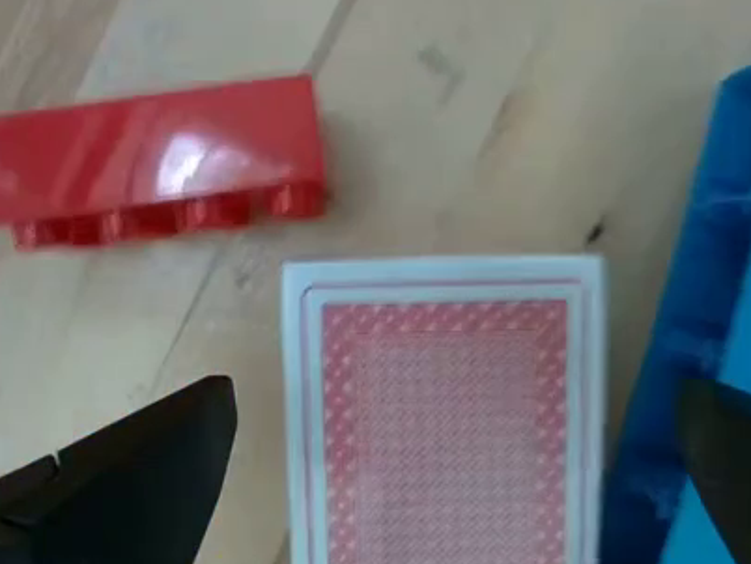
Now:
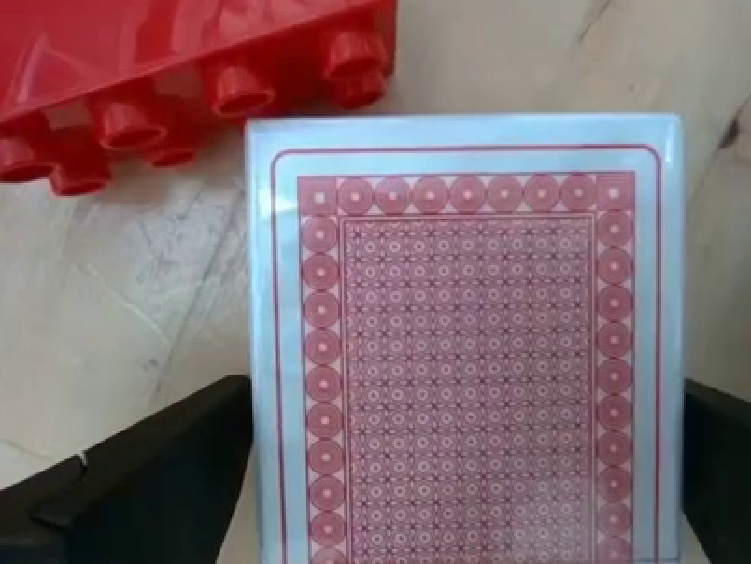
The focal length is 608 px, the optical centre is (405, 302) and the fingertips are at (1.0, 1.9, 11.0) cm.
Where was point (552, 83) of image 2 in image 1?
[460, 188]
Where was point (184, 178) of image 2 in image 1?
[168, 240]
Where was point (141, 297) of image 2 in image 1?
[133, 336]
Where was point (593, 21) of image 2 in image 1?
[492, 142]
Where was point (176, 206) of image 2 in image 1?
[163, 263]
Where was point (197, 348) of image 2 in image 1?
[176, 375]
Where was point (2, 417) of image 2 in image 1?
[19, 428]
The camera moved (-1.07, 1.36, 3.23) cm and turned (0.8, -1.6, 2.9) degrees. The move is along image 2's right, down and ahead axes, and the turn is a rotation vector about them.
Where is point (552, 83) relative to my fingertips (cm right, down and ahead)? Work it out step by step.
Same point in image 1: (460, 188)
Lens distortion: small
Corrected for the turn = (460, 188) rotated by (-0.8, 1.6, -2.9) degrees = (471, 193)
Shift in y = 193 − 83 = 110 px
Pixels from centre = 193 − 302 = -109 px
Depth = (focal length × move down − pixels from centre × move ahead) ÷ shift = (608 × 1.36 − (-109) × 3.23) ÷ 110 = (826.88 − (-352.07)) ÷ 110 = 1178.95 ÷ 110 = 10.7 cm
Right of the camera = (x − centre x) × depth ÷ focal length = (552 − 405) × 10.7 ÷ 608 = 2.6 cm
Down from the camera = (y − centre y) × depth ÷ focal length = (83 − 302) × 10.7 ÷ 608 = -3.9 cm
From the fingertips = (right, down, depth) − fingertips = (2.6, -3.9, 10.7) − (1.0, 1.9, 11.0) = (1.6, -5.8, -0.3) cm
Between the fingers? no
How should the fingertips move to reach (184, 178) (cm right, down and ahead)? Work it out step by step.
Same point in image 1: (168, 240)
Lens distortion: small
Corrected for the turn = (168, 240) rotated by (-0.8, 1.6, -2.9) degrees = (185, 261)
Shift in y = 261 − 178 = 83 px
Pixels from centre = 261 − 302 = -41 px
Depth = (focal length × move down − pixels from centre × move ahead) ÷ shift = (608 × 1.36 − (-41) × 3.23) ÷ 83 = (826.88 − (-132.43)) ÷ 83 = 959.31 ÷ 83 = 11.6 cm
Right of the camera = (x − centre x) × depth ÷ focal length = (184 − 405) × 11.6 ÷ 608 = -4.2 cm
Down from the camera = (y − centre y) × depth ÷ focal length = (178 − 302) × 11.6 ÷ 608 = -2.4 cm
From the fingertips = (right, down, depth) − fingertips = (-4.2, -2.4, 11.6) − (1.0, 1.9, 11.0) = (-5.2, -4.3, 0.6) cm
Between the fingers? no
